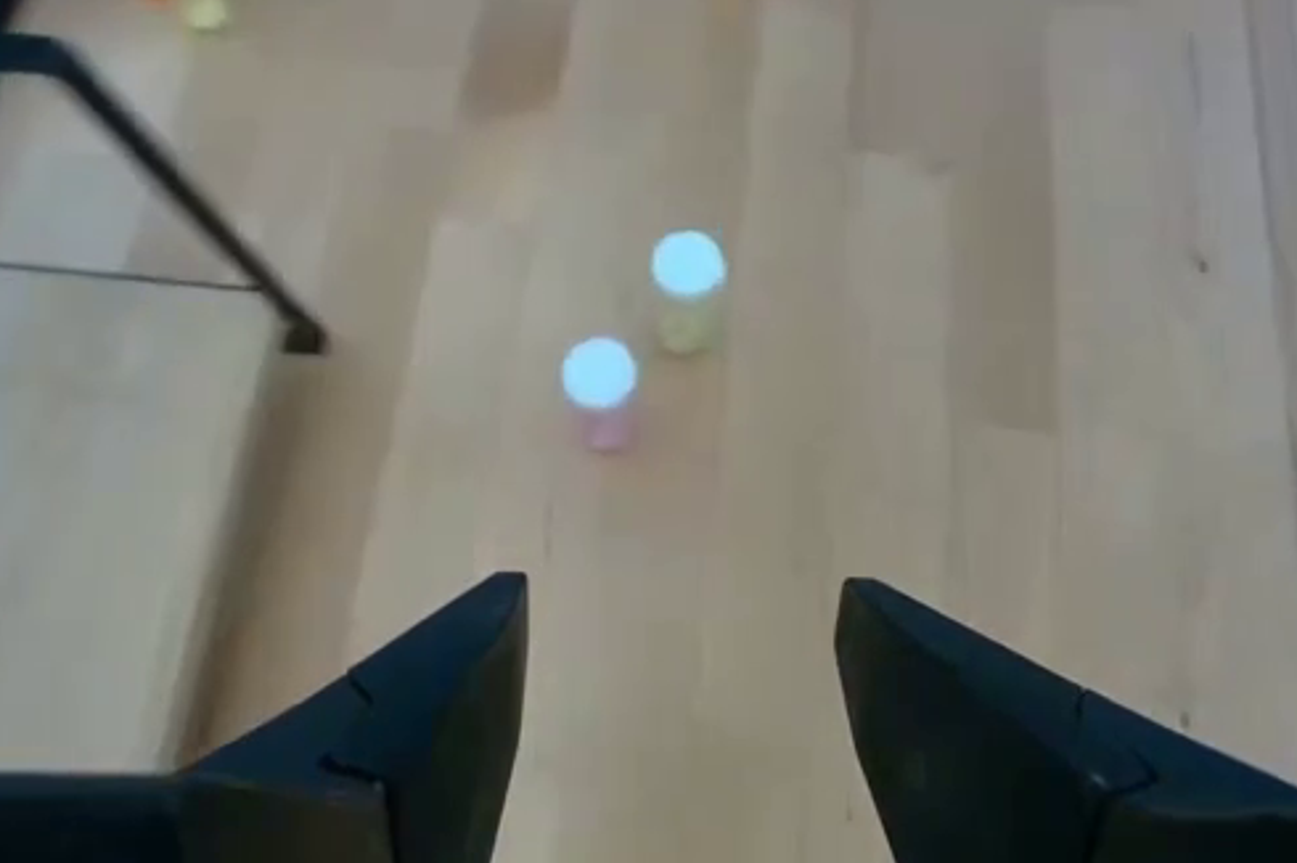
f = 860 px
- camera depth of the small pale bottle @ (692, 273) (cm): 31.7
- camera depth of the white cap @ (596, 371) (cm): 30.6
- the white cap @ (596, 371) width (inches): 1.0
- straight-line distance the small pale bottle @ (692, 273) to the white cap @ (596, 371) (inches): 2.1
